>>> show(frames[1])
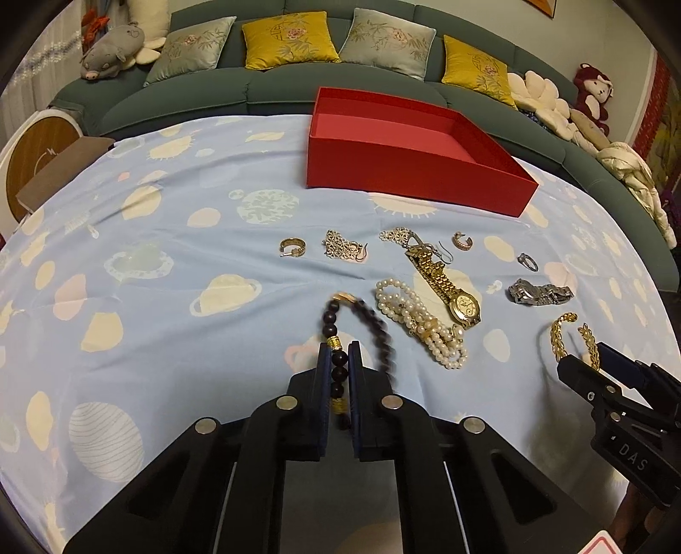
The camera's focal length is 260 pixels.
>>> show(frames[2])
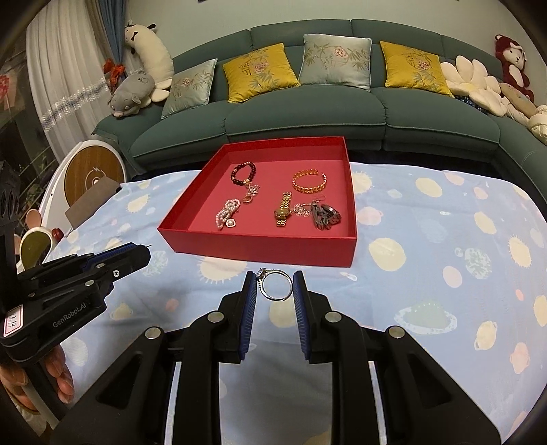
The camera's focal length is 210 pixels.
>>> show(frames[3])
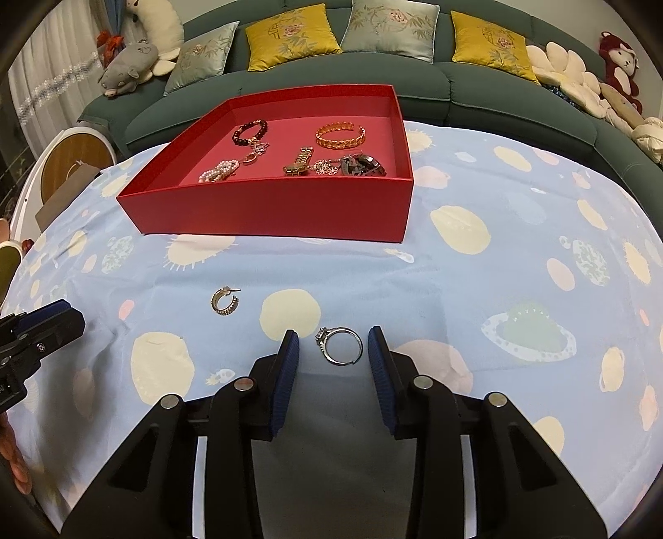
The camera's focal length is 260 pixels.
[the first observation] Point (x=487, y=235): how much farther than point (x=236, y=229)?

About 31mm further away.

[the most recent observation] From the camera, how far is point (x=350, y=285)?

146mm, roughly.

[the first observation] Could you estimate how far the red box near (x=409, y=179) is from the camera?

Roughly 216mm from the viewpoint.

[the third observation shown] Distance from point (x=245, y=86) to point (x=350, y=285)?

925mm

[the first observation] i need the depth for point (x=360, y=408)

79mm or so.

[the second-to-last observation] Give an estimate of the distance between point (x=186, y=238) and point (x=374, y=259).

roughly 222mm

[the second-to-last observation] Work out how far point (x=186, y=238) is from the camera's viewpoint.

242mm, roughly.

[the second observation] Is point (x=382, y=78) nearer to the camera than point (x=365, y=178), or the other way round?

The closer one is point (x=365, y=178).

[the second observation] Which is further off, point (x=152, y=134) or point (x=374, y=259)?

It would be point (x=152, y=134).

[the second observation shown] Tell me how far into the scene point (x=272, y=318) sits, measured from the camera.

191mm or so.

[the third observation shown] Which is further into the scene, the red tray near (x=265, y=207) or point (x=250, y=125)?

Point (x=250, y=125) sits farther back.

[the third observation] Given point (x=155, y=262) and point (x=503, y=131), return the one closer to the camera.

Point (x=155, y=262), it seems.

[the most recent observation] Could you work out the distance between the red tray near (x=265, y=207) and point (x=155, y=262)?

Estimated: 111mm.

